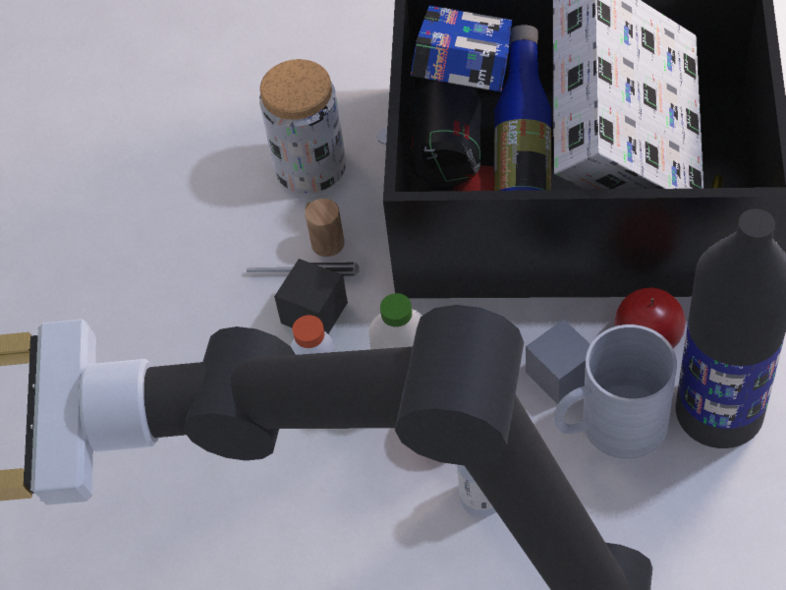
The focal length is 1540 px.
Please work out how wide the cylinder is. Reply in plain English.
Close to 0.03 metres.
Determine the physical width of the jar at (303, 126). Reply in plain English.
I'd estimate 0.08 metres.
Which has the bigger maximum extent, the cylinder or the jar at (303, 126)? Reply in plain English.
The jar wins.
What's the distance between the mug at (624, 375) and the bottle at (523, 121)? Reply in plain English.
About 0.28 metres.
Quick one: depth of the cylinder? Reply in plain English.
1.64 metres.
